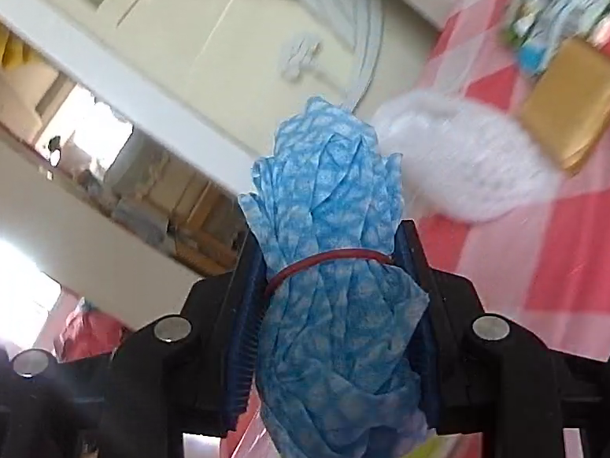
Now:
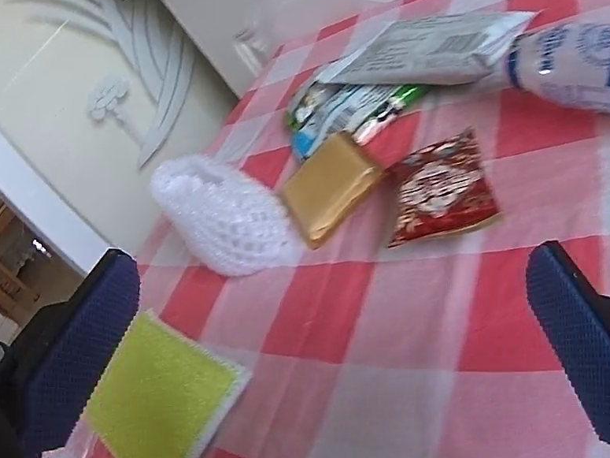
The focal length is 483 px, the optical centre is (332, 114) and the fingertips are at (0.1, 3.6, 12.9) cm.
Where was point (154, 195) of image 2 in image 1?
[377, 143]
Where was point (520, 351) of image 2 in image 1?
out of view
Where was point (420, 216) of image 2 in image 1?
out of view
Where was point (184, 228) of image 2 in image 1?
[417, 175]
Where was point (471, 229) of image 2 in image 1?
out of view
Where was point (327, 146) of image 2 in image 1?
[562, 55]
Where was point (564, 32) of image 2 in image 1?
out of view
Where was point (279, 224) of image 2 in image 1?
[526, 153]
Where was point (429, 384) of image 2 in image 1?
out of view
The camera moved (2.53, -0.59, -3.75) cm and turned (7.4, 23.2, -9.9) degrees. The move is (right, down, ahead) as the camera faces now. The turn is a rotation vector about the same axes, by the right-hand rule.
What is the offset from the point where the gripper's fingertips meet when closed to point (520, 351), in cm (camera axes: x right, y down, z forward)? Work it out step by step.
In image 1: out of view, so can't triangulate
Estimated depth ≈ 15.6 cm
Right of the camera ≈ 7.1 cm
Down from the camera ≈ 8.9 cm
Offset = (right, down, depth) − fingertips = (7.1, 8.9, 15.6) − (0.1, 3.6, 12.9) = (7.0, 5.3, 2.7) cm
Is that point where the fingertips would close? no
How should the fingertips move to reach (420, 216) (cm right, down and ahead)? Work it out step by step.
In image 1: out of view, so can't triangulate
Estimated depth ≈ 21.5 cm
Right of the camera ≈ 4.1 cm
Down from the camera ≈ 4.7 cm
Offset = (right, down, depth) − fingertips = (4.1, 4.7, 21.5) − (0.1, 3.6, 12.9) = (4.0, 1.1, 8.6) cm
Is that point where the fingertips would close? no
